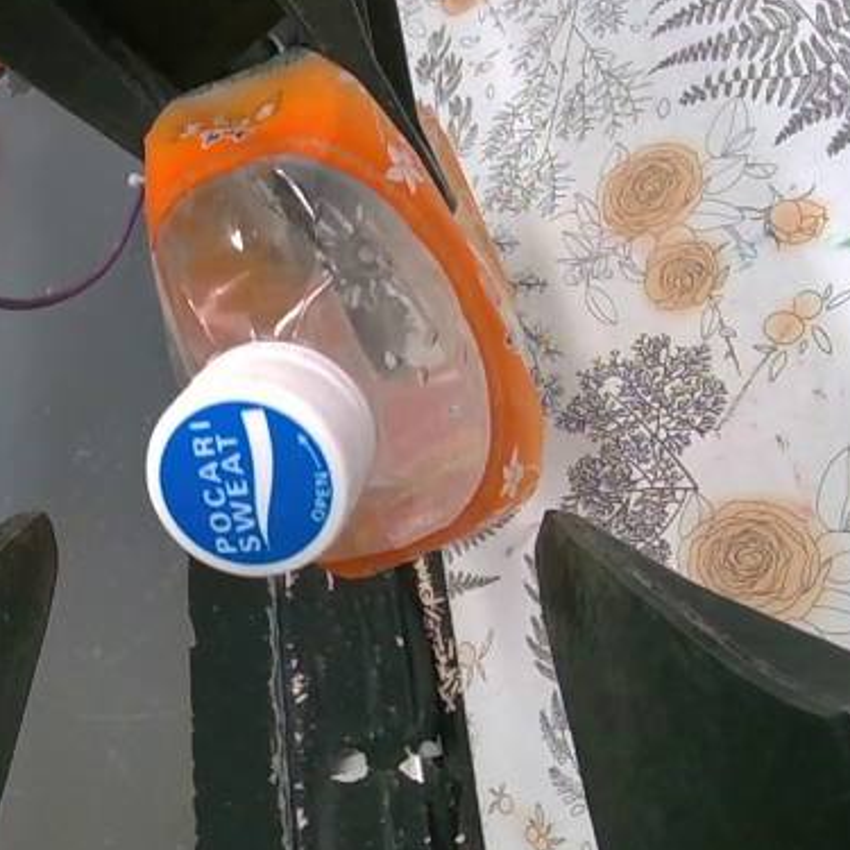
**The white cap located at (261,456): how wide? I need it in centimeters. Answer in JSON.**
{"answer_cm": 2.8}

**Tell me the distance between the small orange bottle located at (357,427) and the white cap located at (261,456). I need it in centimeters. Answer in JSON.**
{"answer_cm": 1.5}

